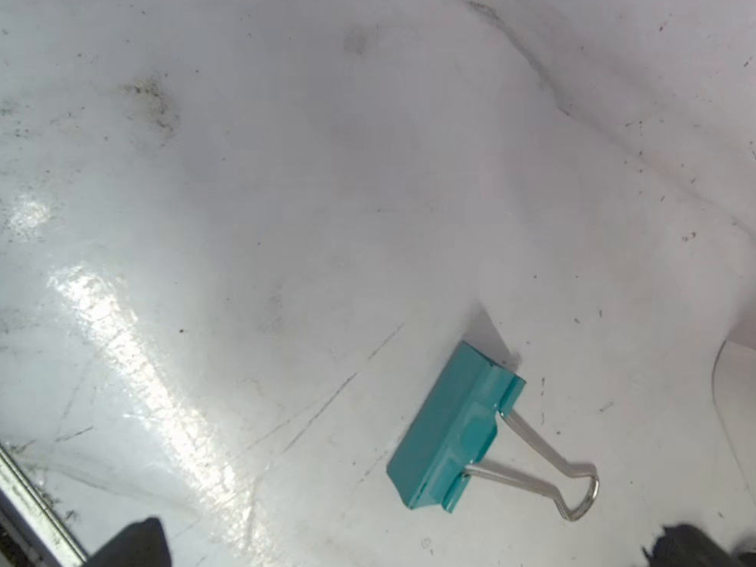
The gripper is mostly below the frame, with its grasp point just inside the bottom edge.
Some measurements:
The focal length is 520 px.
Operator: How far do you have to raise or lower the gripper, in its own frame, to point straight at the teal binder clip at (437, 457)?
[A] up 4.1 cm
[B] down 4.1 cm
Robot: B
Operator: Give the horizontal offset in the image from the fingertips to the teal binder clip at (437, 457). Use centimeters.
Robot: right 0.6 cm
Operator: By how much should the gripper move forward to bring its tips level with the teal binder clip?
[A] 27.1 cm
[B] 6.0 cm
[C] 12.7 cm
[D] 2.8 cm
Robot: B
